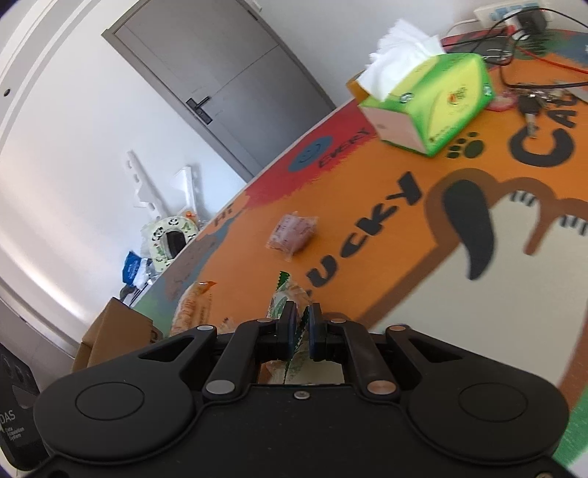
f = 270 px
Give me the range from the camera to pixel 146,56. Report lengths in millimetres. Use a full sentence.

Pixel 146,56 sits 1314 mm from the camera.

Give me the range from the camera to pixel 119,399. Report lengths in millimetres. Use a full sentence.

Pixel 119,399 sits 44 mm from the camera.

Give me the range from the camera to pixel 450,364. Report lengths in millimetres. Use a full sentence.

Pixel 450,364 sits 61 mm from the camera.

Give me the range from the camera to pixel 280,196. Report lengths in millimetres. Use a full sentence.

Pixel 280,196 sits 414 mm from the camera.

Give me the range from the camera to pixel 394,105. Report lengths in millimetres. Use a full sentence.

Pixel 394,105 sits 223 mm from the camera.

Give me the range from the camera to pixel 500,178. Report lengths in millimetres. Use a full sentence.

Pixel 500,178 sits 168 mm from the camera.

